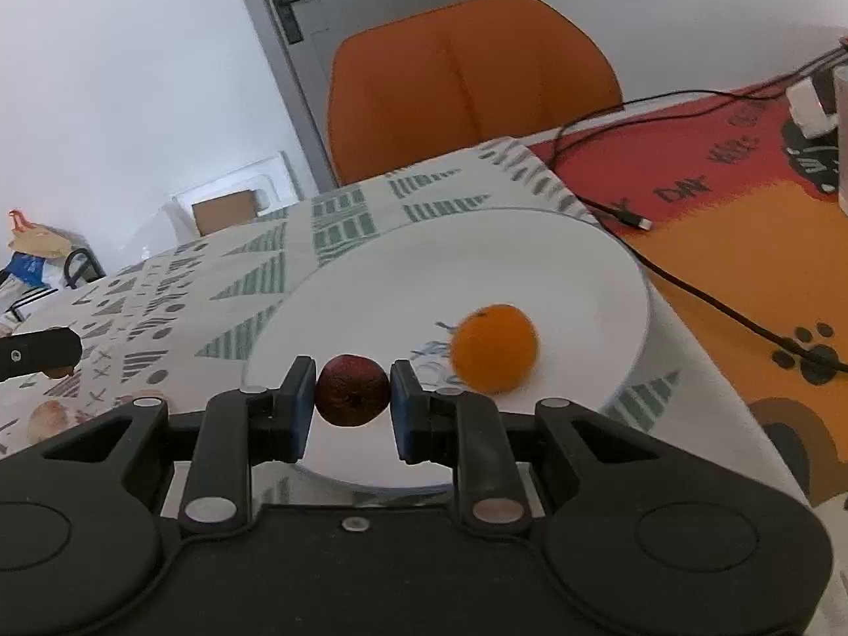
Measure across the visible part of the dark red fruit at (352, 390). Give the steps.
Physical span ~ 1.9 cm
Opposite edges: (352, 355), (352, 427)
Apparent span = 427 - 355 = 72 px
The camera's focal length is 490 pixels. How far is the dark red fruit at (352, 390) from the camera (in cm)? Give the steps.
Distance from the camera = focal length * physical span / apparent span = 490 * 1.9 / 72 = 12.9 cm
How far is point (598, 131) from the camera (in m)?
0.47
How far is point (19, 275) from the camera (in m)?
1.65
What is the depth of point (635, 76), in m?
0.98
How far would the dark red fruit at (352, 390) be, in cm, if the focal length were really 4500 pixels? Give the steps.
Distance from the camera = focal length * physical span / apparent span = 4500 * 1.9 / 72 = 118.8 cm
